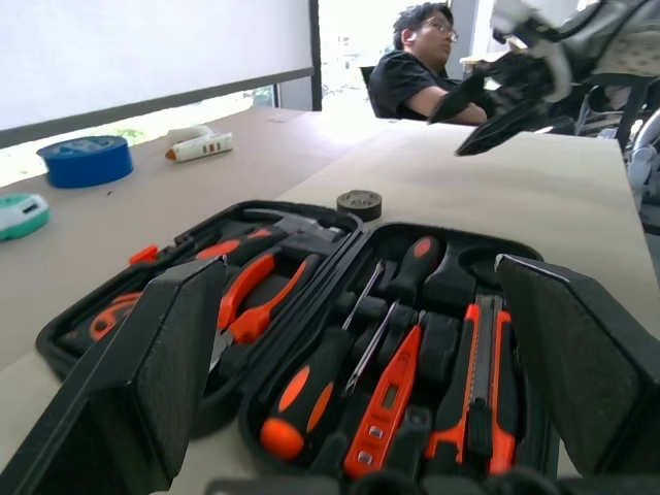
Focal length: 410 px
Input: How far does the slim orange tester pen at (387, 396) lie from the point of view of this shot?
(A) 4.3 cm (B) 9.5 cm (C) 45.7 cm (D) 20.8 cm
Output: D
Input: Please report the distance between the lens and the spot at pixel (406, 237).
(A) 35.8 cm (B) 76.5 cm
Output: A
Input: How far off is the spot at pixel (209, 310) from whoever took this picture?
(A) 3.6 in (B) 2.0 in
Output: A
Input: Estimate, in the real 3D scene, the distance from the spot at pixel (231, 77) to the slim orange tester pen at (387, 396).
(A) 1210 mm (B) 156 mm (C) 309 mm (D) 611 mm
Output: A
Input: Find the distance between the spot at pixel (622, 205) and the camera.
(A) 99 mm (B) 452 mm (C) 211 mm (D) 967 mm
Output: B
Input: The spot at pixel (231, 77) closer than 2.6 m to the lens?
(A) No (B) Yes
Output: B
